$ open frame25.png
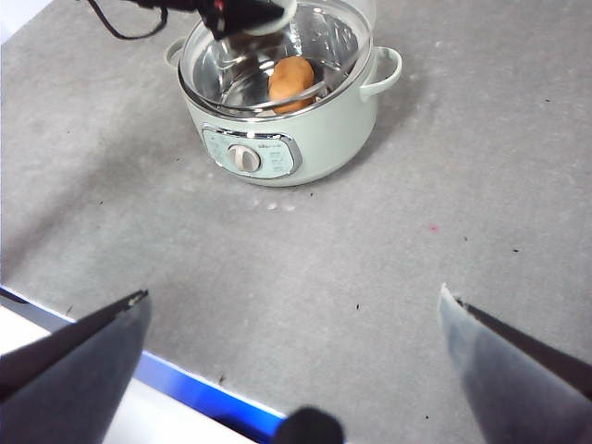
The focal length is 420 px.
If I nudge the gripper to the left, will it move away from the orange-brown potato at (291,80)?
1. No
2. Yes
1

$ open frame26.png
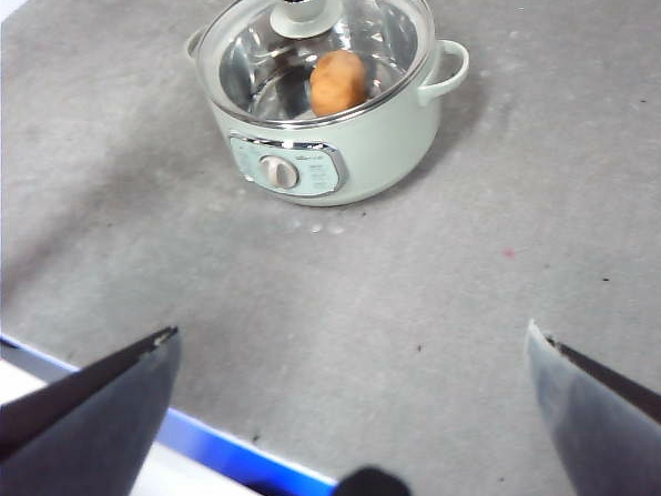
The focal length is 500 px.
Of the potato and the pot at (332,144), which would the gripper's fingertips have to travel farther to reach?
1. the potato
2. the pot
1

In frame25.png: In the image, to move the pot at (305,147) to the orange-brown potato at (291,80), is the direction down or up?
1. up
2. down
1

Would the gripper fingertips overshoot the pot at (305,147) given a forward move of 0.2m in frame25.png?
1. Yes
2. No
2

